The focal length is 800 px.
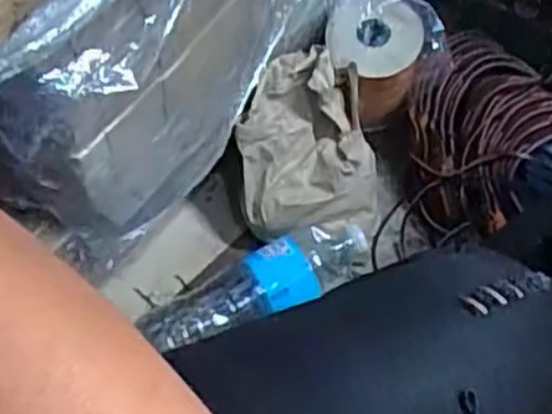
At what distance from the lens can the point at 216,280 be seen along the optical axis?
0.808 meters

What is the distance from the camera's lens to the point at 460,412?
34.4cm

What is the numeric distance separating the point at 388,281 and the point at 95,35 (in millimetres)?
244

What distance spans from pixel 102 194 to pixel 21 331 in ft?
1.289

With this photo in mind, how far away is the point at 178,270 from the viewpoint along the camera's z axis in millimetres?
869

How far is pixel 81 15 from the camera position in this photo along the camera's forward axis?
0.486 meters

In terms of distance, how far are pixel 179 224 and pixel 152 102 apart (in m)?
0.258

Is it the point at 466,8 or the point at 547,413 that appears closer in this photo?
the point at 547,413

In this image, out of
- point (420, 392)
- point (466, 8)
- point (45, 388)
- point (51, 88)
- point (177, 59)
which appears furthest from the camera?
point (466, 8)

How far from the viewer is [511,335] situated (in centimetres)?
36.4

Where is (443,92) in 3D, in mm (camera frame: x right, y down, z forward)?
(182, -124, 858)

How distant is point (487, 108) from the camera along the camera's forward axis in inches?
32.37

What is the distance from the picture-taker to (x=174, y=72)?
0.624m

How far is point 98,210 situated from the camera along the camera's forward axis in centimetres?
64.1

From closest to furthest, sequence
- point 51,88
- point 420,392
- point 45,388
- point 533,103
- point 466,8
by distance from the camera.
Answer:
point 45,388, point 420,392, point 51,88, point 533,103, point 466,8

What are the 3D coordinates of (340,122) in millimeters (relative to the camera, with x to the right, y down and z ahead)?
(65, -86, 811)

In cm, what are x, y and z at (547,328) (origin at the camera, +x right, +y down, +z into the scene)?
(12.6, 5.6, 37.1)

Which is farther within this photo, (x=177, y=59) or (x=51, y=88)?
(x=177, y=59)

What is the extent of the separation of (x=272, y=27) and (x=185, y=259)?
29.7cm

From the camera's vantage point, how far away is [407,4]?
0.808m

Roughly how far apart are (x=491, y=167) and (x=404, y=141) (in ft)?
0.461

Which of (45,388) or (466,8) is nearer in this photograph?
(45,388)

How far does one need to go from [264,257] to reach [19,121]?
330 mm
